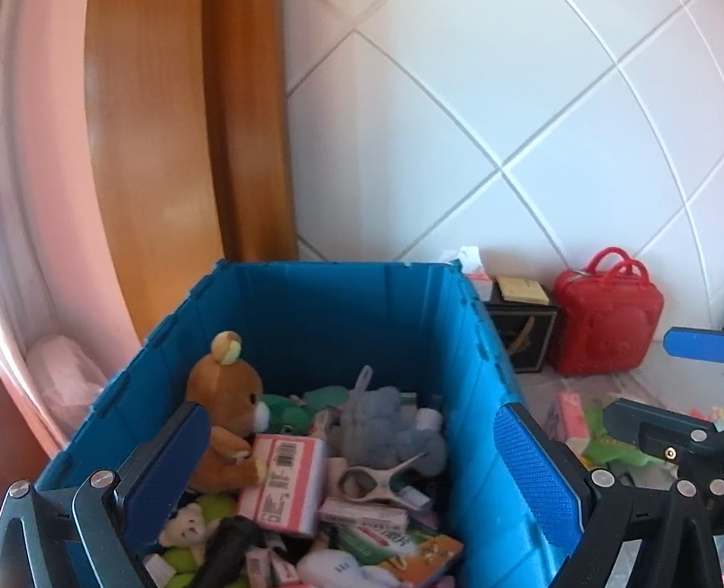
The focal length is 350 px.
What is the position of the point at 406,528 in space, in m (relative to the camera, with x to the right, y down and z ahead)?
(0.051, 0.256, 0.312)

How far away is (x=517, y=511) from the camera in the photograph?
0.661 feet

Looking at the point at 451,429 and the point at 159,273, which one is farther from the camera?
the point at 159,273

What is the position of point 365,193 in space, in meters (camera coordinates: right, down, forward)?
(0.008, -0.209, 0.698)

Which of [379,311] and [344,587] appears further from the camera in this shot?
[379,311]

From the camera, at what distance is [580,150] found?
1.983 feet

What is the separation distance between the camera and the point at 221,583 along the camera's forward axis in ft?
0.724

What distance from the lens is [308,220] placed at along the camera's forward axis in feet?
2.398

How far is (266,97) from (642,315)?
894 mm

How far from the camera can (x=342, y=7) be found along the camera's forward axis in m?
0.511

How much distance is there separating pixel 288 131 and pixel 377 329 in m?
0.405

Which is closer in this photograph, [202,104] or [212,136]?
[202,104]

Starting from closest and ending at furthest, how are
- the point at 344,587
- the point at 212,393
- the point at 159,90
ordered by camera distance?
the point at 344,587, the point at 212,393, the point at 159,90

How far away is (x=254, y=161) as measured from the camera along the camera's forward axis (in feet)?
1.881

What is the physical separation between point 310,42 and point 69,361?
110.2 cm

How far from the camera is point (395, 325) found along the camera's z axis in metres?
0.592

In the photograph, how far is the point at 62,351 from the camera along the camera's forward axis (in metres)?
0.780

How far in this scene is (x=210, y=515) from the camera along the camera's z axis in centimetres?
30.2

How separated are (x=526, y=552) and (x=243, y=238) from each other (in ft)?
2.167

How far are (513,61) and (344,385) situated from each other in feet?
2.442

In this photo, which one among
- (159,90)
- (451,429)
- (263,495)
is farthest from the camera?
(159,90)

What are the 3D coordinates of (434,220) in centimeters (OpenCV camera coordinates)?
(15.5, -15.8, 71.4)
